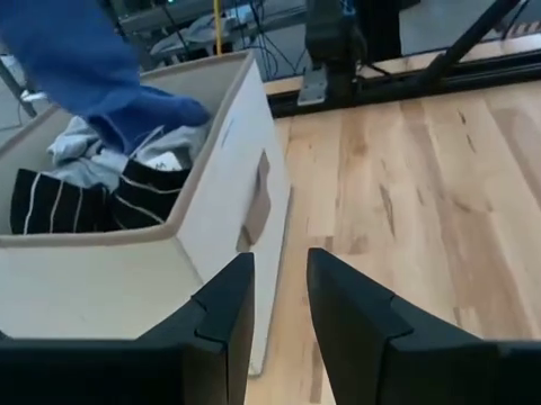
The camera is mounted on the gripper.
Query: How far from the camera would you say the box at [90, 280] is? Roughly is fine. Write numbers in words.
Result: two hundred sixty-eight millimetres
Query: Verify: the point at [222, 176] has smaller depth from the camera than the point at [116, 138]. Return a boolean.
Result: true
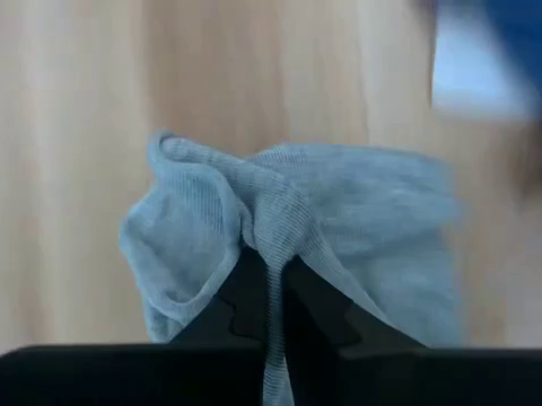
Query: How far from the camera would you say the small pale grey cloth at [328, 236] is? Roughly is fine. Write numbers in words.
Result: one hundred twenty millimetres
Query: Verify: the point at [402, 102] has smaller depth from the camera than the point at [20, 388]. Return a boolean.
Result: false
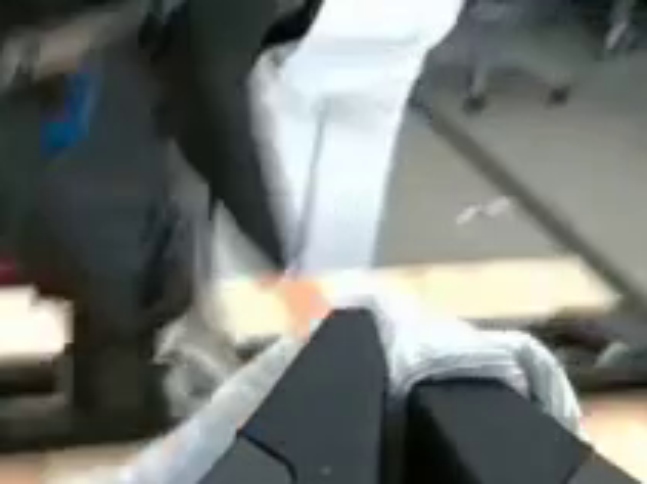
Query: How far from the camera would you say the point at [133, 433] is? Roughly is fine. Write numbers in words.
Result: five hundred eighty-two millimetres
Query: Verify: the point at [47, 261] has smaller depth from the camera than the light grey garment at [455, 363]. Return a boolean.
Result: false
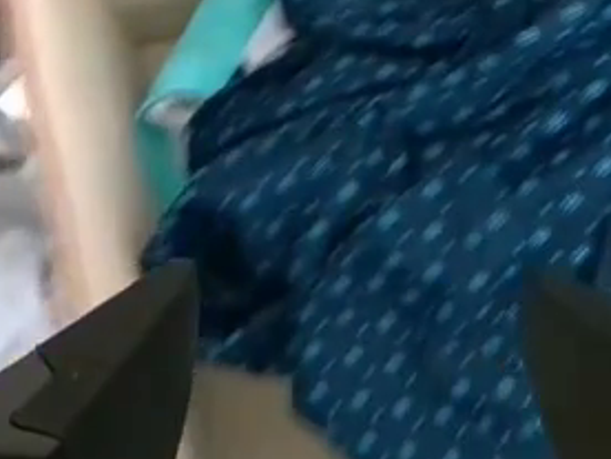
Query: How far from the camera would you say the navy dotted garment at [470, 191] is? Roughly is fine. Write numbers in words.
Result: two hundred thirty-seven millimetres
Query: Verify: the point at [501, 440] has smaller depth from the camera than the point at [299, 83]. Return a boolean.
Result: true
